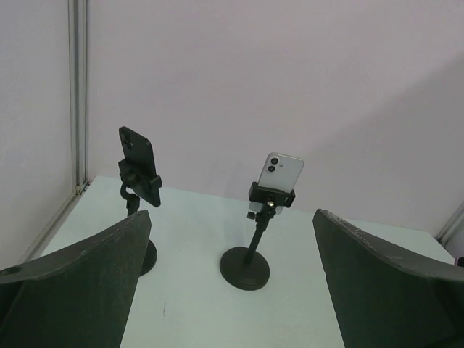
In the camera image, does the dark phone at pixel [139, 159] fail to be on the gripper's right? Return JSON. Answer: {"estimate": "yes"}
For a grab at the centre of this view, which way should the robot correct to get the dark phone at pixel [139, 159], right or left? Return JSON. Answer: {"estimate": "left"}
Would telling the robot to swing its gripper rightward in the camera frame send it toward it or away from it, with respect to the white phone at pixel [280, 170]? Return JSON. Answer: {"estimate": "toward it"}
